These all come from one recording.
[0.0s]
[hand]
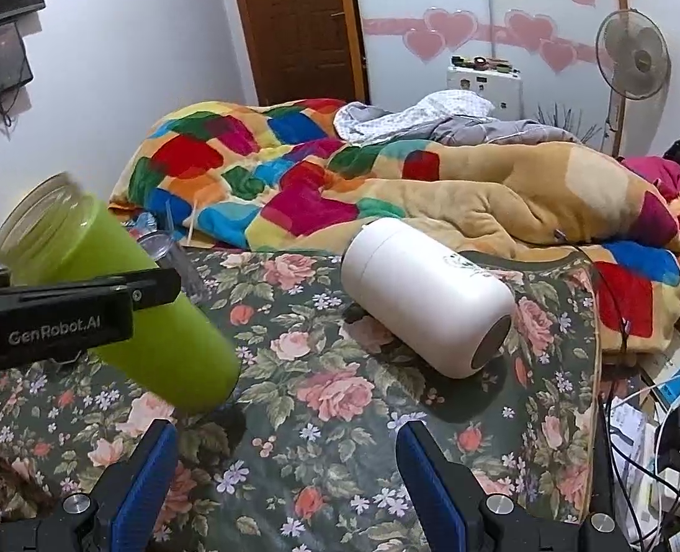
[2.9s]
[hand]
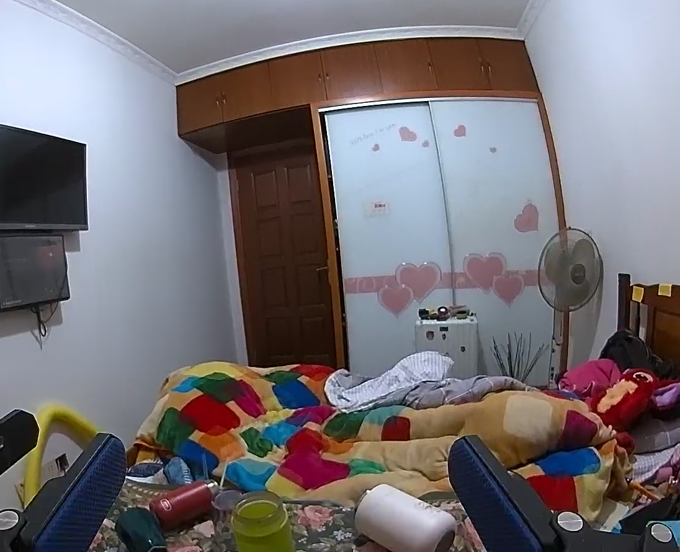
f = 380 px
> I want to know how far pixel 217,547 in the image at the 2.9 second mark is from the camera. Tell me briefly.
45.9 cm.
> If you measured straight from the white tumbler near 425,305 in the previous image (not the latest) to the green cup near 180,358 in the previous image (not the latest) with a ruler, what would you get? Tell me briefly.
About 16.8 cm.
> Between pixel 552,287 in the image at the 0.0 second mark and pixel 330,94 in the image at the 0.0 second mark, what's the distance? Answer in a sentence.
They're about 262.6 cm apart.
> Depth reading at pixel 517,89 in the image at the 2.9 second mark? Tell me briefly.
Around 219.6 cm.
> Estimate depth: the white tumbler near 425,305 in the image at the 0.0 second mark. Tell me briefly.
Depth: 26.8 cm.
